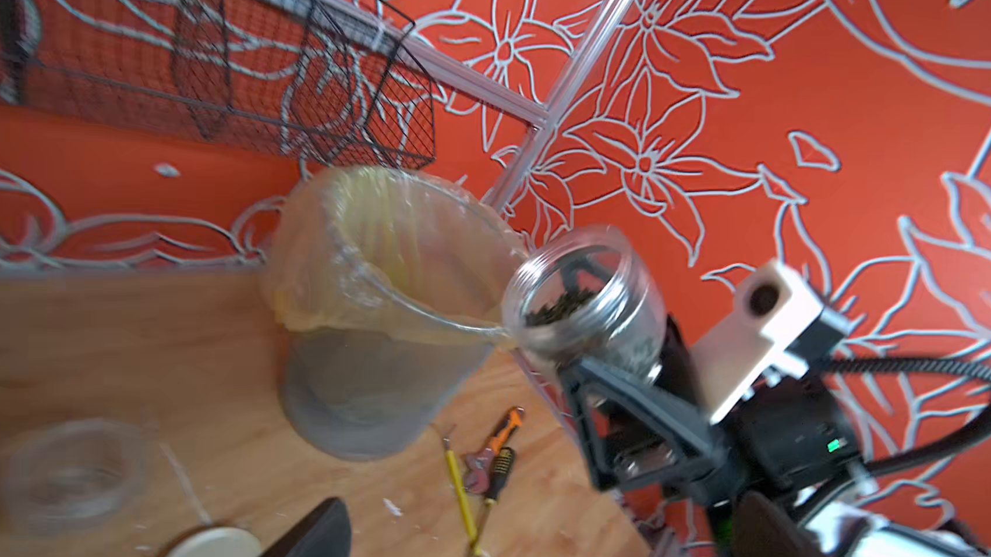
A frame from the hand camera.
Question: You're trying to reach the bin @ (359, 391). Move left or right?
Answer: Easy: left.

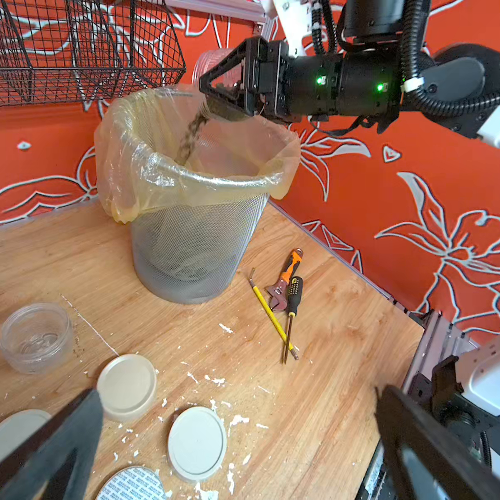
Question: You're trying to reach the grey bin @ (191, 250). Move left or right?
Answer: Easy: left.

